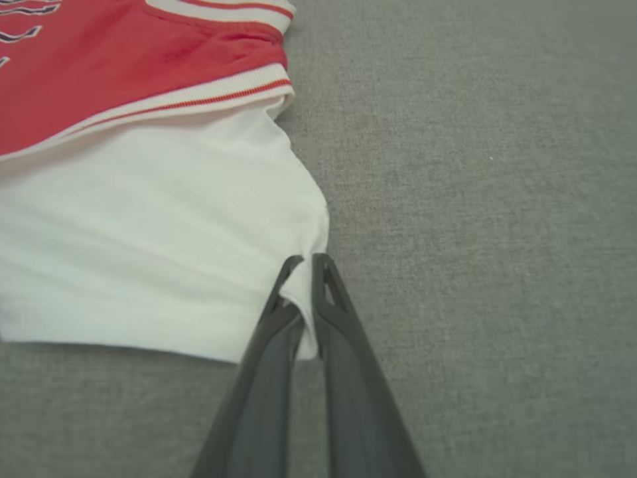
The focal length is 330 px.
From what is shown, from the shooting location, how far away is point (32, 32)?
15.2 cm

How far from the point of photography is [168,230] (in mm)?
118

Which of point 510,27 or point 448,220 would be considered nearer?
point 448,220

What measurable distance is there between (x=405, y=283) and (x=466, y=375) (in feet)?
0.11

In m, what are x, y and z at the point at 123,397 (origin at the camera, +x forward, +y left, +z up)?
(0.096, 0.060, -0.049)

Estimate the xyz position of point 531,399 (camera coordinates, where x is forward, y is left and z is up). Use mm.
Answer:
(105, -66, -50)

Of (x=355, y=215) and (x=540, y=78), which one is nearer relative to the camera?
(x=355, y=215)

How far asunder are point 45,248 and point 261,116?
9.9cm

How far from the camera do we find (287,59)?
17.0 cm

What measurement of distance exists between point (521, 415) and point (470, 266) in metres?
0.05

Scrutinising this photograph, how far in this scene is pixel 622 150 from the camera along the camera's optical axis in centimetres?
15.7

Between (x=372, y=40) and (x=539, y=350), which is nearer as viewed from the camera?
(x=539, y=350)

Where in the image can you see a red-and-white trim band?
(190, 99)

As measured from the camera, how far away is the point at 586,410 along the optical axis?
0.347 feet

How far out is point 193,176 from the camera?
0.417ft

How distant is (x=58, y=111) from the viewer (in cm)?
13.1

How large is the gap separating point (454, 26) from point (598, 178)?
0.398ft

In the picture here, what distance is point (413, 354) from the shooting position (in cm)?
10.7
